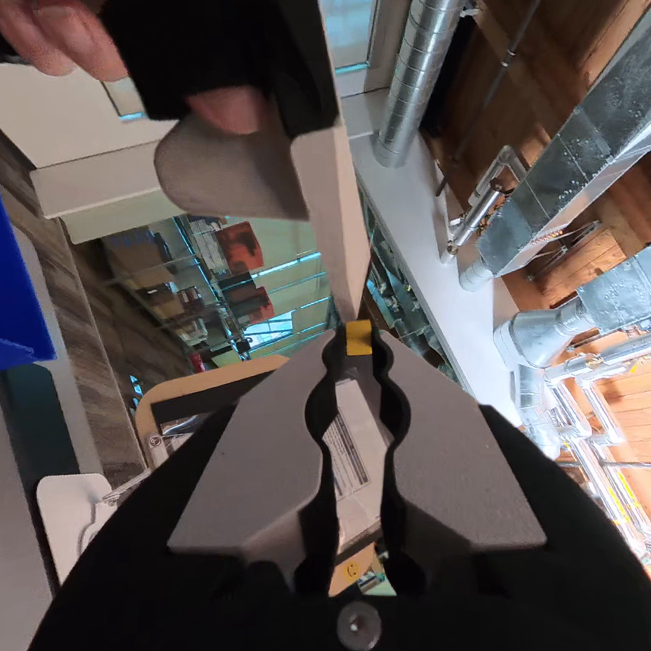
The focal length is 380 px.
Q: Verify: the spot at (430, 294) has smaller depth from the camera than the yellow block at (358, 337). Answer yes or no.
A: No.
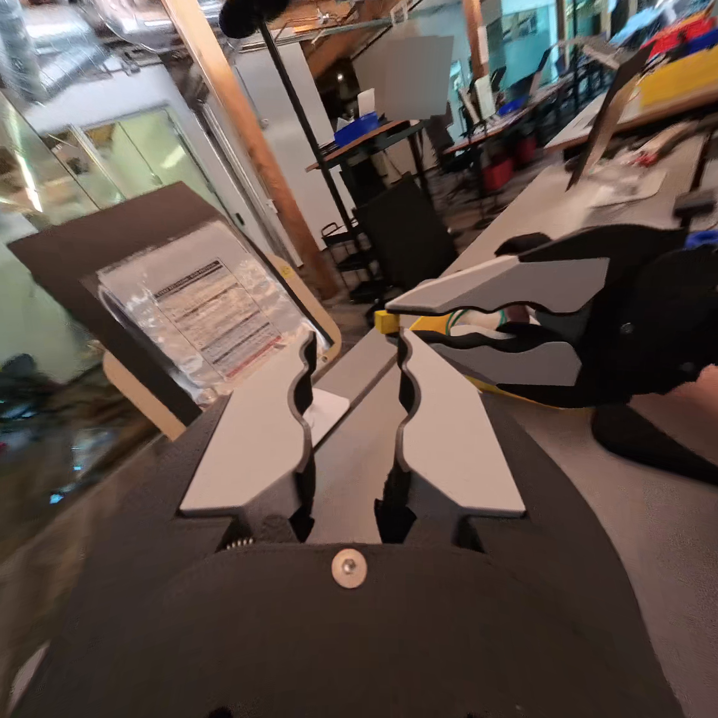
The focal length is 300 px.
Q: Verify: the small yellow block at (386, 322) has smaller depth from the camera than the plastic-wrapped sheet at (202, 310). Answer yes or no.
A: Yes.
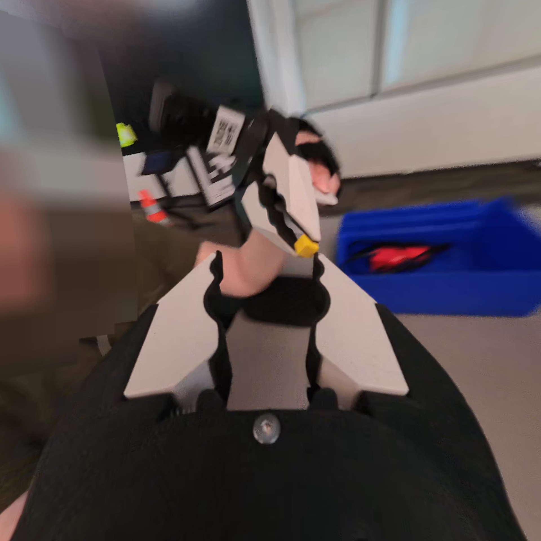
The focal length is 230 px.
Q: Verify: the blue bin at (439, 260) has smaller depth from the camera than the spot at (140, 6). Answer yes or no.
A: Yes.
